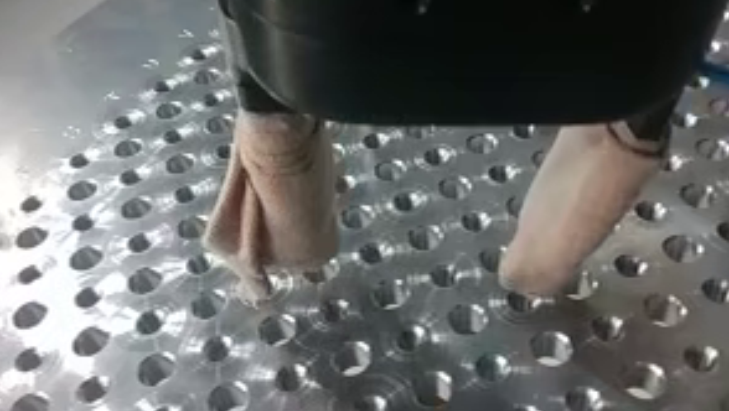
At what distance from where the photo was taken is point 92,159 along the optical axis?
0.770ft

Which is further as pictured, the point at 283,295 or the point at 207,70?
the point at 207,70

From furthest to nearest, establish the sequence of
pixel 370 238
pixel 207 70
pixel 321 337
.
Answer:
pixel 207 70
pixel 370 238
pixel 321 337

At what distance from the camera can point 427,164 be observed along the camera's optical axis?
0.710ft

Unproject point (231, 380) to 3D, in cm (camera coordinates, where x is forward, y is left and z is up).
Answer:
(17.3, 3.0, -4.0)

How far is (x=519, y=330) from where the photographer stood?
0.173m

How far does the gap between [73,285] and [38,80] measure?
10.4 cm

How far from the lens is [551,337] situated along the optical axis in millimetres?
170

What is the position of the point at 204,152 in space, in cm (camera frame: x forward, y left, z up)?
(23.2, 4.9, 1.6)

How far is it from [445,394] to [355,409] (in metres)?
0.020

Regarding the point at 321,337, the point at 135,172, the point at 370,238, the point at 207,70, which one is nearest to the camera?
the point at 321,337

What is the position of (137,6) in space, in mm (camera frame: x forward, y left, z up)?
(300, 89, 79)

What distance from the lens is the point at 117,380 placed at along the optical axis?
17.6cm

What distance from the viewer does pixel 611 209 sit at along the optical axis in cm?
13.4

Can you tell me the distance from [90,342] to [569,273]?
0.374 ft

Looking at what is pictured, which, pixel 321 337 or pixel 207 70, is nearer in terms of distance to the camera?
pixel 321 337

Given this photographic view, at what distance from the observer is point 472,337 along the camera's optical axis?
173 mm

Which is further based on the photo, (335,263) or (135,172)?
(135,172)

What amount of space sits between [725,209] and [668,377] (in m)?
0.055

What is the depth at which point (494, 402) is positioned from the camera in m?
0.160

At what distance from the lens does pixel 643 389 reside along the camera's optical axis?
0.158 metres

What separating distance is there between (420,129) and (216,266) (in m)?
0.071

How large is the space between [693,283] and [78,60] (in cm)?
21.8
